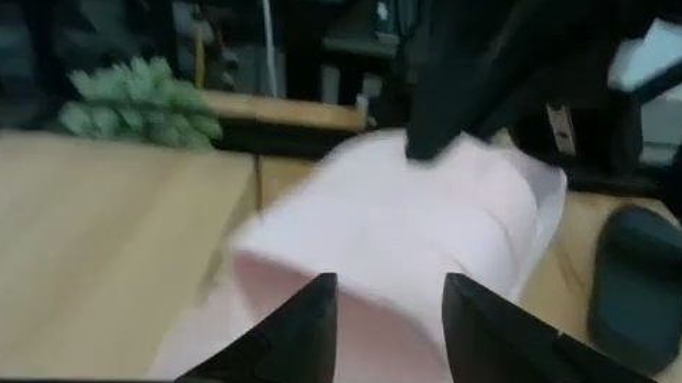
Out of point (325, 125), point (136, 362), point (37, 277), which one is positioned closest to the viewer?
point (136, 362)

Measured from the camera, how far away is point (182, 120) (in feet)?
1.584

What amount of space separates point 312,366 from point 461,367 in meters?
0.034

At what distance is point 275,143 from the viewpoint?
2.060ft

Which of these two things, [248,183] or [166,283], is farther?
[248,183]

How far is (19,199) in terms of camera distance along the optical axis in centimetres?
28.7

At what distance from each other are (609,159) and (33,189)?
0.333 m

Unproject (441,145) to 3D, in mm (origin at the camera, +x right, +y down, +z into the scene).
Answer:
(34, -16, 158)

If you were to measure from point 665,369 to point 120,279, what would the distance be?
0.426m

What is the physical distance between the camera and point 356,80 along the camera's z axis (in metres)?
0.880

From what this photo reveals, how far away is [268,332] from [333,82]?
855 mm

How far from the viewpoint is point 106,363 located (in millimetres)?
200

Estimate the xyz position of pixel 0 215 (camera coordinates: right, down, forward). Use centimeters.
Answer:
(-20.0, 1.4, 27.4)

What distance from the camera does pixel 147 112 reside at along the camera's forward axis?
461 millimetres

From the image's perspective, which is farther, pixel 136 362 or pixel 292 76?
pixel 292 76

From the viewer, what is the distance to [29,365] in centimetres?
19.7

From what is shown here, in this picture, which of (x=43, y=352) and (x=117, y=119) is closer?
(x=43, y=352)

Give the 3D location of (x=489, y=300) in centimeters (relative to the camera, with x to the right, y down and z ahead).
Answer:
(2.8, 2.0, 8.4)

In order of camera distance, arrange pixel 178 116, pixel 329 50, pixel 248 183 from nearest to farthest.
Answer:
pixel 248 183
pixel 178 116
pixel 329 50

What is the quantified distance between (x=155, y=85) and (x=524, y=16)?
0.407 meters

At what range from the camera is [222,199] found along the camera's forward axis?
0.306m

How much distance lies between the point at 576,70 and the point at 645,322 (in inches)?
12.70

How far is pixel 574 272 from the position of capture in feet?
1.579
